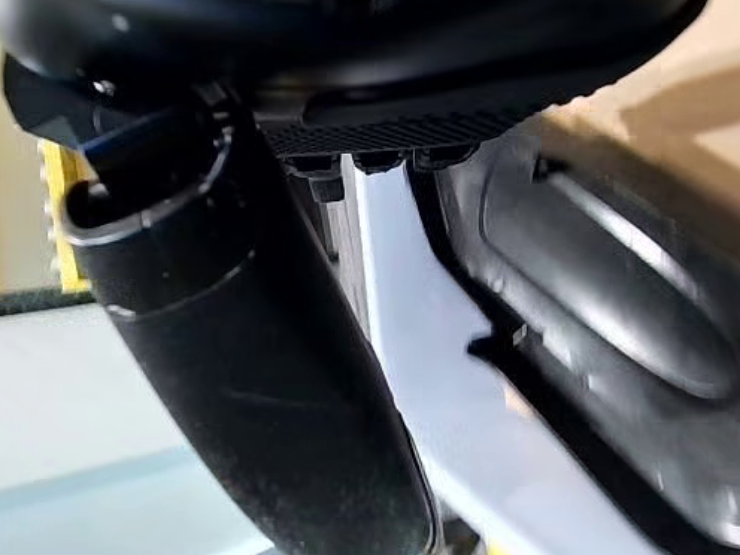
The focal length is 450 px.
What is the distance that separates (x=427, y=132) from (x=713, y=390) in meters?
0.171

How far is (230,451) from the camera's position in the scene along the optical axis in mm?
60

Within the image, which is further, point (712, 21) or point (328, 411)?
point (712, 21)

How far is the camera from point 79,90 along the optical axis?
0.049m

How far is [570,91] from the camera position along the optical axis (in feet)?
0.203

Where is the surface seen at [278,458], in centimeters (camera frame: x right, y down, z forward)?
(-1.3, 2.6, 6.2)

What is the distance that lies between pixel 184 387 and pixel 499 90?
55 mm

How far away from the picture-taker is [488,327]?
0.951ft

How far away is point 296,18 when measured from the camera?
0.044 meters

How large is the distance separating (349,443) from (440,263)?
0.249 m

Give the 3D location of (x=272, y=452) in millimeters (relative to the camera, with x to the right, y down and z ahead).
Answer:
(-14, 25, 62)

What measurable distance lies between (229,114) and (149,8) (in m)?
0.013

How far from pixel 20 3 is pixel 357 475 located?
71 millimetres

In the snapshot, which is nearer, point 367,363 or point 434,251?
point 367,363

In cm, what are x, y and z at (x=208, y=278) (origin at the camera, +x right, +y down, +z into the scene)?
(-1.8, 0.0, 4.9)

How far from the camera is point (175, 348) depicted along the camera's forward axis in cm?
5.2

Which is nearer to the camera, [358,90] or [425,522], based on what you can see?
[358,90]

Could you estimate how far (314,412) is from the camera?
0.200ft

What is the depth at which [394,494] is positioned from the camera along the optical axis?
0.073m

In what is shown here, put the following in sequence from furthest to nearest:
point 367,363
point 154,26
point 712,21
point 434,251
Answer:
point 434,251
point 712,21
point 367,363
point 154,26

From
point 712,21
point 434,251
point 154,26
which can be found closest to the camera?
point 154,26

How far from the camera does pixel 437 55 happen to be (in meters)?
0.052
